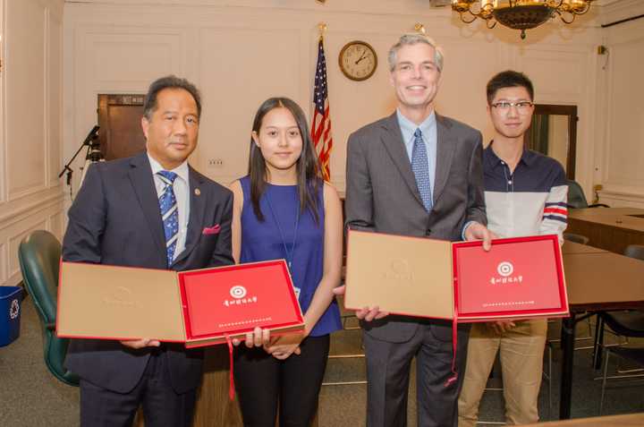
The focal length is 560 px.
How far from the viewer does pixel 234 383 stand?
1.99 meters

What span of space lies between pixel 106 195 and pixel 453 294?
1073mm

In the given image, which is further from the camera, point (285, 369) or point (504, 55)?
point (504, 55)

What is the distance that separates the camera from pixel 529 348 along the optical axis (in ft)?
7.68

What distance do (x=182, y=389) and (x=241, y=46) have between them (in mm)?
6258

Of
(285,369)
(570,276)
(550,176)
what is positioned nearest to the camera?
(285,369)

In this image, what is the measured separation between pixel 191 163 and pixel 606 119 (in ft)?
19.9

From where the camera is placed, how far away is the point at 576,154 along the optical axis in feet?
27.6

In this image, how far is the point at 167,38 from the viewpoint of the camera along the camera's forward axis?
7121mm

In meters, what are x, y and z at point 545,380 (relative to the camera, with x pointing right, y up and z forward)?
(1.49, -1.11, 3.74)

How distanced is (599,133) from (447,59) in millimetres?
2684

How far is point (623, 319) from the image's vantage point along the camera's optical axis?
342 centimetres

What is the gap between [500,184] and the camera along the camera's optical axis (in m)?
2.38

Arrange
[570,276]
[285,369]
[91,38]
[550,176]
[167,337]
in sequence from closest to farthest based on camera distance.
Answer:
1. [167,337]
2. [285,369]
3. [550,176]
4. [570,276]
5. [91,38]

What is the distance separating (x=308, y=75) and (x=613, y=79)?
14.8ft

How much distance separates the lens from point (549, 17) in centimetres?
437

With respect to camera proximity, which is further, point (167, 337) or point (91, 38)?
point (91, 38)

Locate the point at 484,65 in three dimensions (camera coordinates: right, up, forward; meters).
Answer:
(2.30, 2.09, 7.91)

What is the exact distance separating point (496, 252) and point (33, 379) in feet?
10.9

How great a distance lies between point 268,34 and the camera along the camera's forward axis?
7348mm

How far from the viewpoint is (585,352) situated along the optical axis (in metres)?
4.31

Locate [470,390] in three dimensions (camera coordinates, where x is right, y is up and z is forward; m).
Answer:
(0.66, -0.78, 2.47)
